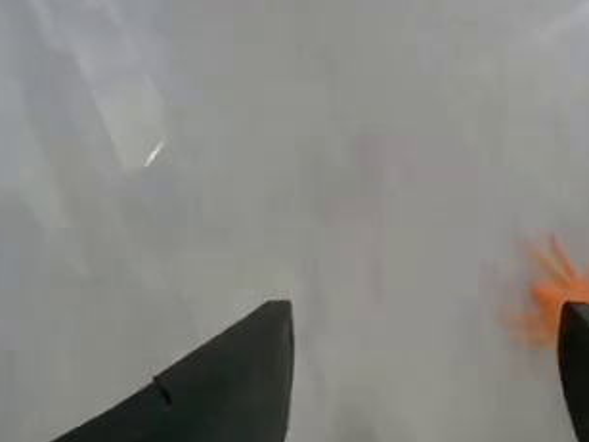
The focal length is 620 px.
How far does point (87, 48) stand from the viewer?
0.751ft

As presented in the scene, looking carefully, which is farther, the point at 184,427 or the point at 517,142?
the point at 517,142

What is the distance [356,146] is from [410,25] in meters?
0.052

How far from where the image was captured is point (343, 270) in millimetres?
167

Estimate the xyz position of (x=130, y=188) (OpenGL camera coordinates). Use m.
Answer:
(-0.048, 0.010, -0.195)

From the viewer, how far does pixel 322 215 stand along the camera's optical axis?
17.7 centimetres

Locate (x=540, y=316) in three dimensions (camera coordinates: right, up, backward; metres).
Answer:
(0.062, -0.024, -0.149)

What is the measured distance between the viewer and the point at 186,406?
70 mm

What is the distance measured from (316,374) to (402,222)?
0.155 ft

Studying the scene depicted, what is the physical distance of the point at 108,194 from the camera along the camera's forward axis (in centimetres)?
19.5

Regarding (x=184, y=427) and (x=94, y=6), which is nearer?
(x=184, y=427)

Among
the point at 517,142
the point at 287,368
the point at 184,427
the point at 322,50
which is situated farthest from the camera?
the point at 322,50

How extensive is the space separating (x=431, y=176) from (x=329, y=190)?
1.16 inches

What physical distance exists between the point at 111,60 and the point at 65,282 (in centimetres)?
8.3

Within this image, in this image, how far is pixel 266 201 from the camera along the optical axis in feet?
0.600

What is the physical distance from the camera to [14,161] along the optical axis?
209mm

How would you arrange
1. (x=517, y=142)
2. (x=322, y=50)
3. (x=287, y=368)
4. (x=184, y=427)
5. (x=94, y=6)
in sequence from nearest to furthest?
(x=184, y=427), (x=287, y=368), (x=517, y=142), (x=322, y=50), (x=94, y=6)

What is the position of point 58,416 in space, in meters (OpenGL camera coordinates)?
(-0.058, -0.049, -0.163)

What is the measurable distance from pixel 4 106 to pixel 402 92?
0.132m

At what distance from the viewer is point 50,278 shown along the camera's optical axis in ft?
0.605

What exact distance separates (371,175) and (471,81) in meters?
0.046

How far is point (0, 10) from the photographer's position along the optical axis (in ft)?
0.814
